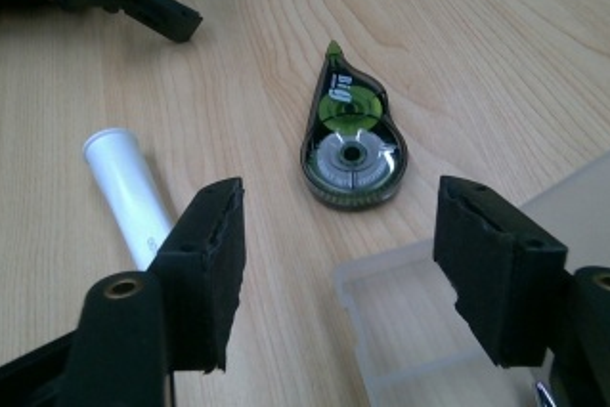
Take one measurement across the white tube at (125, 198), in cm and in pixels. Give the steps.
Physical size ≈ 2.1 cm
Endpoints: (109, 206), (154, 185)
Size in the image = √((154 - 109)² + (206 - 185)²) = 50 px
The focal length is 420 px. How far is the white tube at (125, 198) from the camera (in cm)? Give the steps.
Distance = focal length · physical size / size in the image = 420 · 2.1 / 50 = 17.6 cm
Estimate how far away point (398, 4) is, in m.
0.26
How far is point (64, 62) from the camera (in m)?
0.26
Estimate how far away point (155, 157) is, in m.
0.22
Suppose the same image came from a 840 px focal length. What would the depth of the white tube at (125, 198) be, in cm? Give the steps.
Distance = focal length · physical size / size in the image = 840 · 2.1 / 50 = 35.3 cm
